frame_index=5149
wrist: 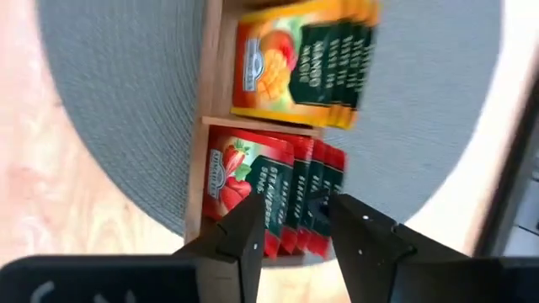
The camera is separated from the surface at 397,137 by 24.6 cm.
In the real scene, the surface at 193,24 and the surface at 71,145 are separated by 11.1 cm, point to point.
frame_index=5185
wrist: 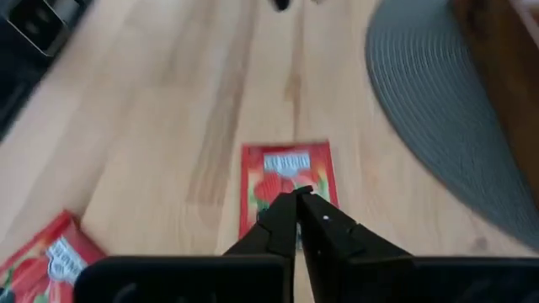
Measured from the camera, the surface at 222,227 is 17.6 cm away.
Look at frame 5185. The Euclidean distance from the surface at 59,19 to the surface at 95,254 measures 22.6 cm.
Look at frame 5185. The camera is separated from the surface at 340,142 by 20.6 cm.
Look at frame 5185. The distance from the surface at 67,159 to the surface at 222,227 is 13.2 cm.
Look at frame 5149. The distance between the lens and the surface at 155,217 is 20.0 cm.
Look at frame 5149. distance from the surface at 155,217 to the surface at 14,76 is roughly 12.0 cm
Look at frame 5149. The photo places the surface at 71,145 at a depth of 17.3 cm.
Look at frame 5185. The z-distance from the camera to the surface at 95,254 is 16.8 cm.
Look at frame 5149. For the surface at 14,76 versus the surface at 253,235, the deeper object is the surface at 14,76.
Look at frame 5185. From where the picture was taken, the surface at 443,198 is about 18.3 cm away.
